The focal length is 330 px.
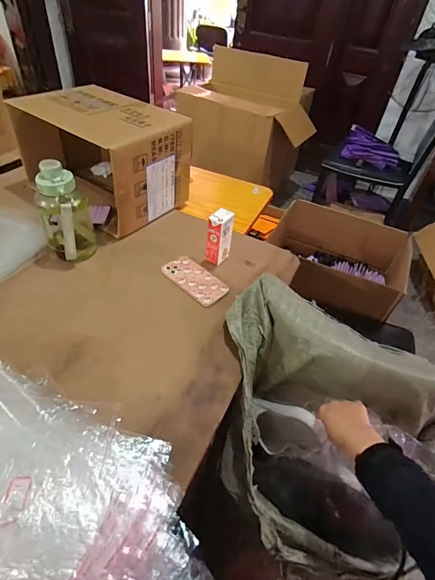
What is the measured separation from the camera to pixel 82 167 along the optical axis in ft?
3.339

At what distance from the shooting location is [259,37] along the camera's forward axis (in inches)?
81.67

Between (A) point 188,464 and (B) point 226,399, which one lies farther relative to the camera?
(B) point 226,399

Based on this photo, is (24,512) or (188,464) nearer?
(24,512)

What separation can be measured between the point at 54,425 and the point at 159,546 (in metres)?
0.210

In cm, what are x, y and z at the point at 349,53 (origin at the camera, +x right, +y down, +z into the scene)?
(78.5, -140.7, 193.5)

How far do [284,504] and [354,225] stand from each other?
101.9 cm

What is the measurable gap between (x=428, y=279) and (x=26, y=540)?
5.650 feet

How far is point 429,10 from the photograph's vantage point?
62.52 inches

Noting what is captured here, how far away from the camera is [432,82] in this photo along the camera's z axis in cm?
171.1

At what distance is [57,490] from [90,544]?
7.3 cm

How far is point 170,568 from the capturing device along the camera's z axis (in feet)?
1.338

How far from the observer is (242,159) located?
1.770 metres

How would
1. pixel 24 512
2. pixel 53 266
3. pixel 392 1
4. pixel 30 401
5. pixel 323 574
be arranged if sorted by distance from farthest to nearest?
pixel 392 1 → pixel 53 266 → pixel 323 574 → pixel 30 401 → pixel 24 512

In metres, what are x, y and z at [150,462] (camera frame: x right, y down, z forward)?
(-0.098, 0.252, 0.476)

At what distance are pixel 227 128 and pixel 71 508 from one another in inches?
69.57

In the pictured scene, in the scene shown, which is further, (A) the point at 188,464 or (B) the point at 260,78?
(B) the point at 260,78

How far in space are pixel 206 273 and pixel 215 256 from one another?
0.161 ft

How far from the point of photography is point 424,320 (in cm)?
154.3

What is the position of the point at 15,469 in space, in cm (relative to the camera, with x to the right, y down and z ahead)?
(-25.2, 22.4, 40.7)

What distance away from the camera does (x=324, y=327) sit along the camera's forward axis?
0.597 meters

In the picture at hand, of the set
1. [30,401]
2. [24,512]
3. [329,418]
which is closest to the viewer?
[24,512]

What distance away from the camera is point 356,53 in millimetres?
1918
